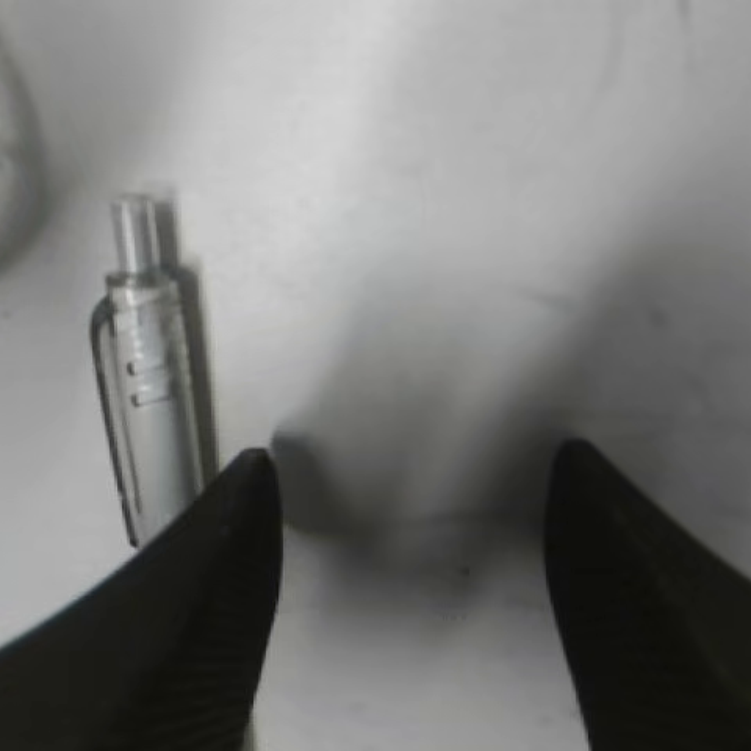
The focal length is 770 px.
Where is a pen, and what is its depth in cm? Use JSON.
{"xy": [140, 327], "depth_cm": 10.9}
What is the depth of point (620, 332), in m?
0.106
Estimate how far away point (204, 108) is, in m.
0.103
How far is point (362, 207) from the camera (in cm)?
10.5
